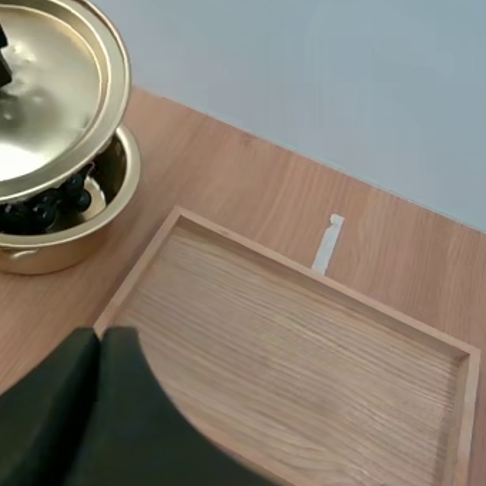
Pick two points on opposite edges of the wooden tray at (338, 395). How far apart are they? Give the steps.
Actual size: about 25.8 cm
Edges: (108, 306), (466, 476)
Size in the image = sqrt((466 - 108)^2 + (476 - 306)^2) = 396 px
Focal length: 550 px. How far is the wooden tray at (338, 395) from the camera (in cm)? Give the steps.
Depth = focal length * actual size / size in the image = 550 * 25.8 / 396 = 35.8 cm
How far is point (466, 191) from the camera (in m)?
0.497
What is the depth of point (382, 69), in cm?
45.7
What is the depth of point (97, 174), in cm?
43.8
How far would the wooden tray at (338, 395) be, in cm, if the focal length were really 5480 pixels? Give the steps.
Depth = focal length * actual size / size in the image = 5480 * 25.8 / 396 = 357.0 cm
